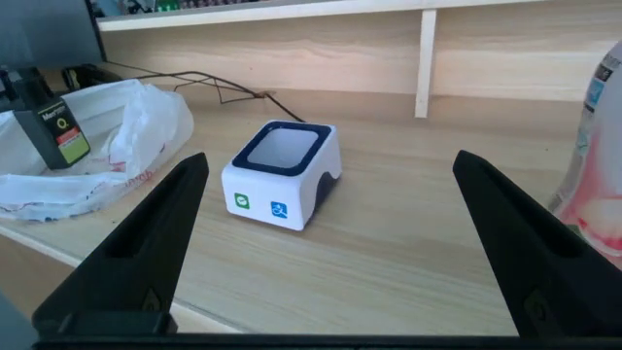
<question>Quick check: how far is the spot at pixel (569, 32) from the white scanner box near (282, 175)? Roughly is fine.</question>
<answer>41 centimetres</answer>
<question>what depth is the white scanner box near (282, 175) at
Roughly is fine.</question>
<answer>28 centimetres</answer>
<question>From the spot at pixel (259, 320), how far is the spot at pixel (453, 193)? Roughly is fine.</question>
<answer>21 centimetres</answer>
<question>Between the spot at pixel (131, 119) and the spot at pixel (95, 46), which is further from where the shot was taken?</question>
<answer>the spot at pixel (95, 46)</answer>
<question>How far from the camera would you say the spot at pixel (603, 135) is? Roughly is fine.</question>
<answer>18 centimetres</answer>
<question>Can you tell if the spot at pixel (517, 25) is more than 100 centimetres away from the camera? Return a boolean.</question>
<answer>false</answer>
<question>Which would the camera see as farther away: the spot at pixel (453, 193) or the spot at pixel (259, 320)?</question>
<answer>the spot at pixel (453, 193)</answer>
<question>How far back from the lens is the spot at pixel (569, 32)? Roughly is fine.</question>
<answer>39 centimetres</answer>
